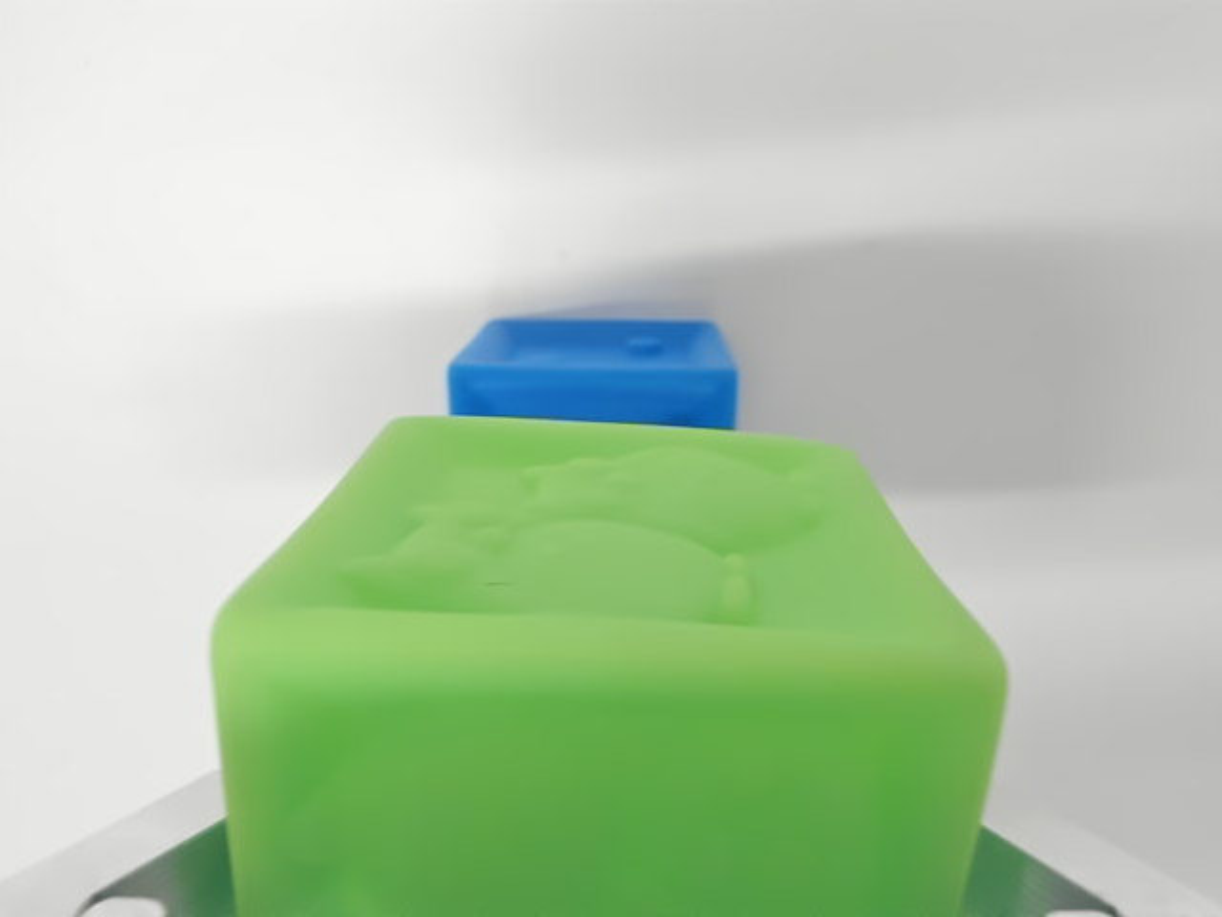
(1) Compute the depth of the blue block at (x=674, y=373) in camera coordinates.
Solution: Its depth is about 0.171 m.
